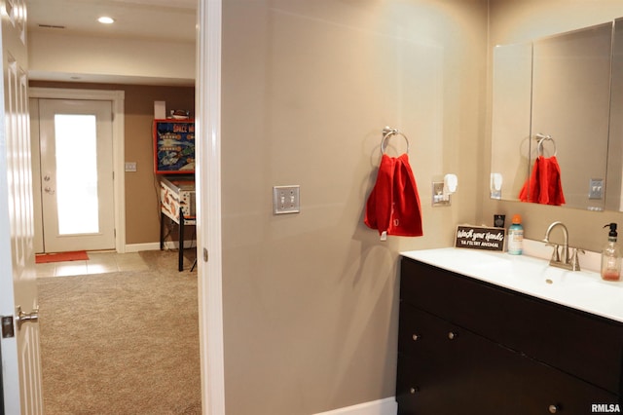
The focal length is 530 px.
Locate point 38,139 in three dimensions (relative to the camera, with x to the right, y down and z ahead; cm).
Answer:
(-328, -81, 639)

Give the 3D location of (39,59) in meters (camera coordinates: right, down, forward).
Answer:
(-2.76, -1.50, 5.40)

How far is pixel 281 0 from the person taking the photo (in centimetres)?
224

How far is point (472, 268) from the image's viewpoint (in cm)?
226

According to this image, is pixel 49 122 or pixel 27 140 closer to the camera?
pixel 27 140

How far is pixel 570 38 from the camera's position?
7.57ft

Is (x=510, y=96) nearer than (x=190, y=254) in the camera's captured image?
Yes

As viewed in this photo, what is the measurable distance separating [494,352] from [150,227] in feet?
18.4

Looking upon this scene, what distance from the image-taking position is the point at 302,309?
7.93ft

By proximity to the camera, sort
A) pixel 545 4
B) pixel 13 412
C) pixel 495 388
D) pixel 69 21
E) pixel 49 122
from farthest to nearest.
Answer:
pixel 49 122 → pixel 69 21 → pixel 545 4 → pixel 495 388 → pixel 13 412

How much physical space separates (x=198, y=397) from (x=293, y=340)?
834mm

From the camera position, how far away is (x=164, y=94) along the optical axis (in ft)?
22.2

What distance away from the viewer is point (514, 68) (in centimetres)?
259

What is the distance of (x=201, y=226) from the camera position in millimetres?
2229

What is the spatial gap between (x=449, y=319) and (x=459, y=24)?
1455mm

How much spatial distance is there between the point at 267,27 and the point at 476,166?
1.31 metres

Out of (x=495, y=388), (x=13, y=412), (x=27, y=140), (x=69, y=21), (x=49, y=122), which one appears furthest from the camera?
(x=49, y=122)

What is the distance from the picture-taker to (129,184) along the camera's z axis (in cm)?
675

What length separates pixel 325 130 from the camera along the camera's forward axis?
7.81ft

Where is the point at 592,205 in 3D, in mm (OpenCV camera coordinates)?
(1179, -10, 2232)

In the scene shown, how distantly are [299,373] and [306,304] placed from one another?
1.06 feet

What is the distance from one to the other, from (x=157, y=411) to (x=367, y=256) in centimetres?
136

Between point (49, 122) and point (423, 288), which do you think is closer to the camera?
point (423, 288)
